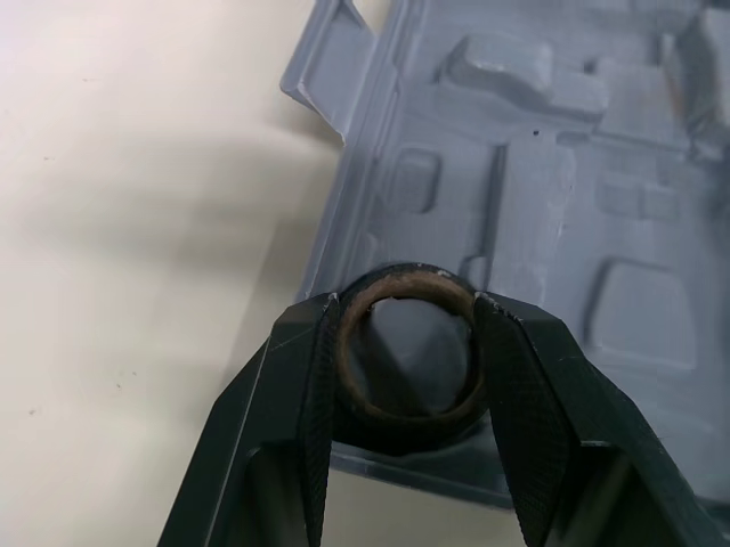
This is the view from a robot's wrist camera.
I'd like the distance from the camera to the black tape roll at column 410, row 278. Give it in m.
0.107 metres

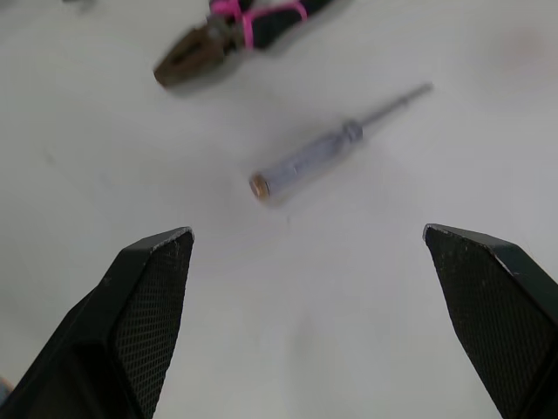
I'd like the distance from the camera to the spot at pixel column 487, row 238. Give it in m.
0.079 metres

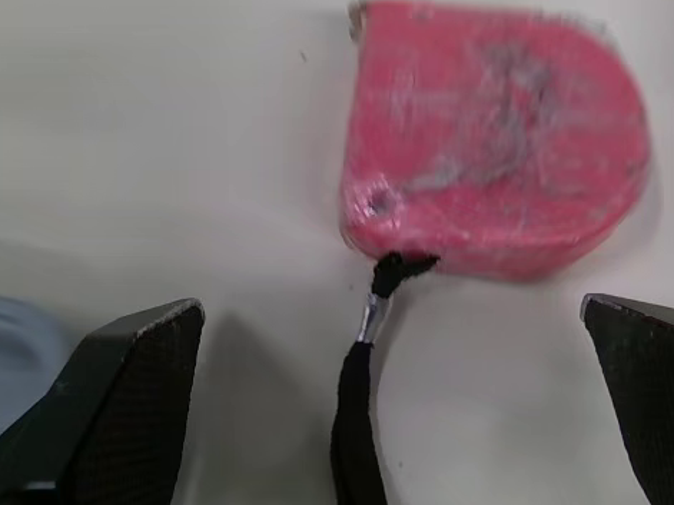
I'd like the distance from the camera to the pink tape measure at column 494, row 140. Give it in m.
0.106 metres

